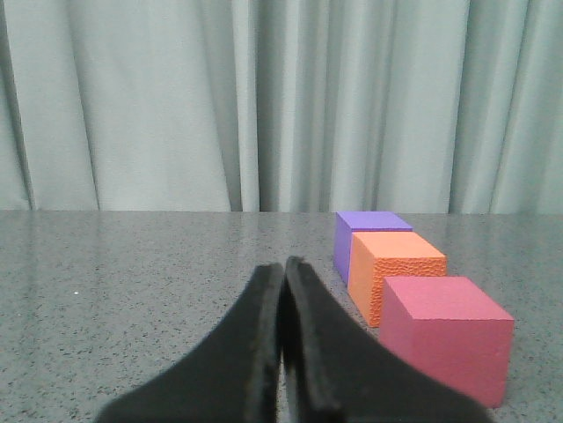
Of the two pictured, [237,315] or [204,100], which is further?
[204,100]

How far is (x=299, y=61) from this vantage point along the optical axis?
2.030 feet

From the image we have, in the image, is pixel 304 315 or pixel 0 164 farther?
pixel 0 164

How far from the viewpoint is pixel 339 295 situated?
15.89 inches

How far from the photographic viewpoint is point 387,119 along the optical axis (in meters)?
0.687

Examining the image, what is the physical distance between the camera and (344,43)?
24.80 inches

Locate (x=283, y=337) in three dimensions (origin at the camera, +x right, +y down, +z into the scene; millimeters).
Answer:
(0, 36, 109)

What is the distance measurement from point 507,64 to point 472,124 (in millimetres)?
98

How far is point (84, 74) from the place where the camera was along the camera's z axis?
1.999ft

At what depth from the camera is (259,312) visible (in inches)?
3.54

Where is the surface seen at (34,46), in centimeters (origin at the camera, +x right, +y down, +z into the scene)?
(-32.9, -19.3, 57.8)

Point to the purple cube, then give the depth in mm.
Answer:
(373, 222), 430 mm

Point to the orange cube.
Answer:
(395, 276)

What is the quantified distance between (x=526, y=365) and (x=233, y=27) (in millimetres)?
519

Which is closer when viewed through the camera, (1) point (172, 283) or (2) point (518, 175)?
(1) point (172, 283)

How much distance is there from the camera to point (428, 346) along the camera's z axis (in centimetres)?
24.9

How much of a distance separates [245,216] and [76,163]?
9.99 inches

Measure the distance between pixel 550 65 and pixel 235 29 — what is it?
479 mm

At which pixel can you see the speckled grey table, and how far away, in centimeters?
[133,282], 41.5 centimeters

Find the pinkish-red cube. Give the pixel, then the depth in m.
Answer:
(448,337), 0.248 m

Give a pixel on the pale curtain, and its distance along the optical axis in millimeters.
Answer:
[265, 98], 649 millimeters

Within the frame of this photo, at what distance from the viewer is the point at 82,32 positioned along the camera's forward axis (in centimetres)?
59.7
